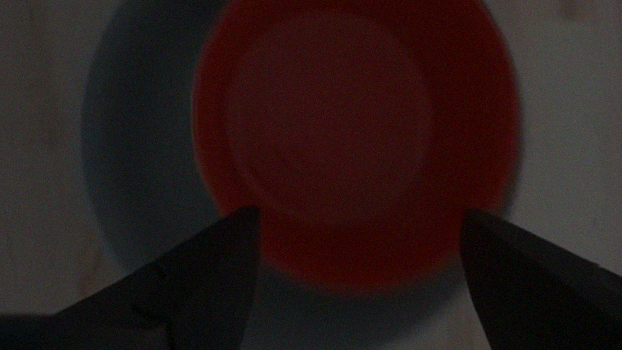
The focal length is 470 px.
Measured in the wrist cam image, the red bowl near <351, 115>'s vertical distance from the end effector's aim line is 0.3 cm up.
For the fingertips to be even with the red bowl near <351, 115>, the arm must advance 7.7 cm.
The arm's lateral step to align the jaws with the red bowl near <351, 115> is 0.1 cm left.
